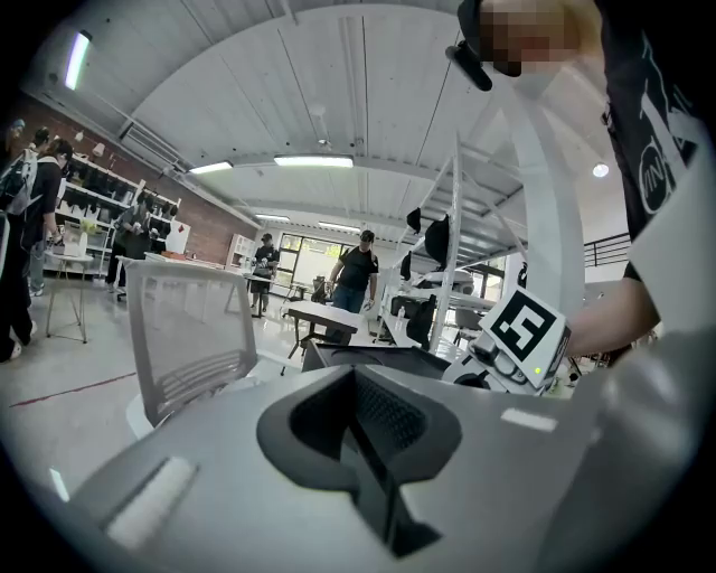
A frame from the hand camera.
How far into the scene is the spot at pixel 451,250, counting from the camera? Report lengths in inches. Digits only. 28.1
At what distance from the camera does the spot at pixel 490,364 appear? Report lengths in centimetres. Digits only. 15.2
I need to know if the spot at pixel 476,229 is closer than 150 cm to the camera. Yes.
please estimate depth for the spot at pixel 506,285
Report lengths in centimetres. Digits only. 549.3
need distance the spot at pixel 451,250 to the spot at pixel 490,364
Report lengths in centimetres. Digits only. 68.1
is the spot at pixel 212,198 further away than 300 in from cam No.
